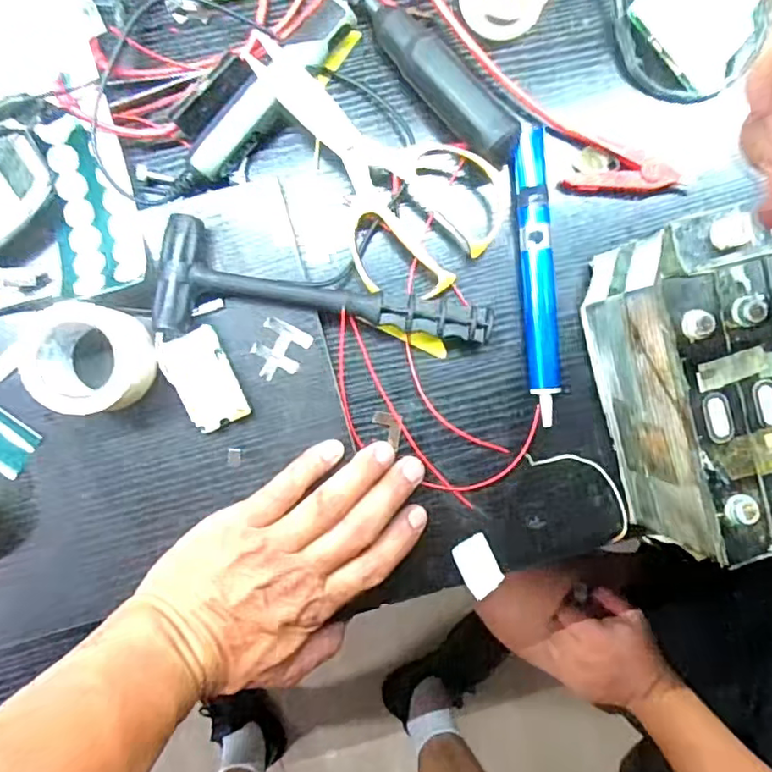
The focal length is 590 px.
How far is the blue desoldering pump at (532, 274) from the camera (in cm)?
38.3
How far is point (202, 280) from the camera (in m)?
0.347
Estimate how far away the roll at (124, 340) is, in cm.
34.8
